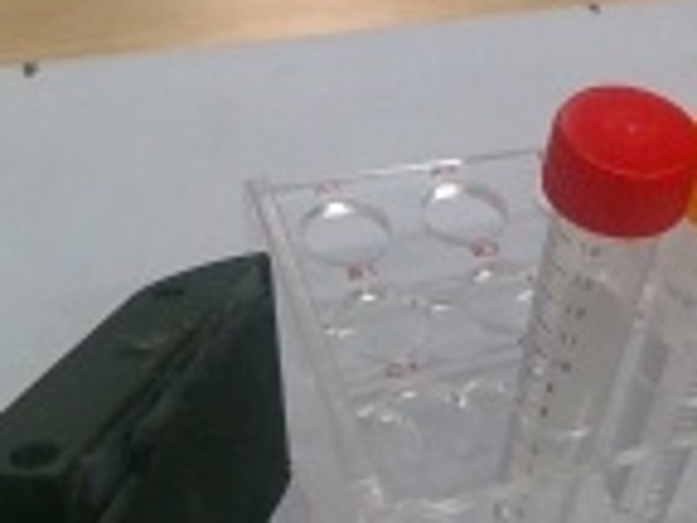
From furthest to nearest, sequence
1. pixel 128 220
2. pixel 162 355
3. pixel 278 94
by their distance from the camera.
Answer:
pixel 278 94 → pixel 128 220 → pixel 162 355

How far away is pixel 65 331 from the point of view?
279mm

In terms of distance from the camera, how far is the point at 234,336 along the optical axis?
8.9cm

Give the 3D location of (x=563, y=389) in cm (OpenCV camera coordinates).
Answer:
(3.5, 2.1, 16.6)

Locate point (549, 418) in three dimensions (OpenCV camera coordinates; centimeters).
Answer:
(3.3, 2.6, 17.1)

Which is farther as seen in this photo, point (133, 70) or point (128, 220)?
point (133, 70)

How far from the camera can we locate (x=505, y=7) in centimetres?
43.4

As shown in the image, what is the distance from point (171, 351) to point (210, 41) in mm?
339

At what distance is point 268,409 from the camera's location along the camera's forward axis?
9.5 centimetres

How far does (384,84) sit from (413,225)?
0.520ft

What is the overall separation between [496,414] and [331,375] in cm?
2.8

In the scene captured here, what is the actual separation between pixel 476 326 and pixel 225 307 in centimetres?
10.5

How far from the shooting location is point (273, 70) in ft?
1.186

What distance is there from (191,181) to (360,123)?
0.057 m

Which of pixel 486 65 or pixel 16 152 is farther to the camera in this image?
pixel 486 65

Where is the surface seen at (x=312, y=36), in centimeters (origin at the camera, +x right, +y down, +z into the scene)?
(-1.1, -7.8, 37.6)

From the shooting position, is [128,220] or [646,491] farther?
[128,220]

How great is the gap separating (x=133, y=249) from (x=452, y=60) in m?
0.133

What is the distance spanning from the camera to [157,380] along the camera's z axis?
0.080 metres

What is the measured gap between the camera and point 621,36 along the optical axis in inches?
15.14

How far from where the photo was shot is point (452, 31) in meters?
0.381

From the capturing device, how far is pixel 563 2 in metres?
0.438

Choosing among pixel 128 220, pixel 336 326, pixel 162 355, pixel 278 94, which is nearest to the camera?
pixel 162 355
